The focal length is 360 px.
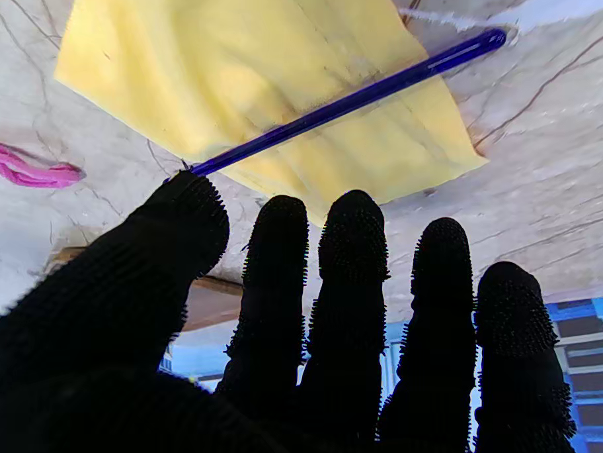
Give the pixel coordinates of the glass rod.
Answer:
(346, 104)

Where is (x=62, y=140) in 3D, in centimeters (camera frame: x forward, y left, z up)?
(19.1, 11.7, 4.2)

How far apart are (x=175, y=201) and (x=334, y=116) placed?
8.8 cm

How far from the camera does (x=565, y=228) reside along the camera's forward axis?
0.745ft

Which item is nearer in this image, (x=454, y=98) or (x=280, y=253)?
(x=280, y=253)

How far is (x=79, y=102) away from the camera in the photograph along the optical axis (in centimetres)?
16.5

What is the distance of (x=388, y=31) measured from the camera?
4.66 inches

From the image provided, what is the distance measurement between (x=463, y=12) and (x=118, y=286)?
0.121 metres

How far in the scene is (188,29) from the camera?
12.6 cm

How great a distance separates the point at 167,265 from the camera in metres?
0.070

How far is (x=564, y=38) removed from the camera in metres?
0.113

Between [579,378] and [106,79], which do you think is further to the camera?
[579,378]

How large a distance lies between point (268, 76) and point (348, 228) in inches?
2.86

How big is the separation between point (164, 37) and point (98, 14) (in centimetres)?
2.0

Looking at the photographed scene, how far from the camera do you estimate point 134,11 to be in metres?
0.121

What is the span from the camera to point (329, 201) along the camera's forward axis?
0.216m

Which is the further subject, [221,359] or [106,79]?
[221,359]

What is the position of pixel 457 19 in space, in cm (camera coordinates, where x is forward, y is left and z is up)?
(11.3, -5.0, 6.6)
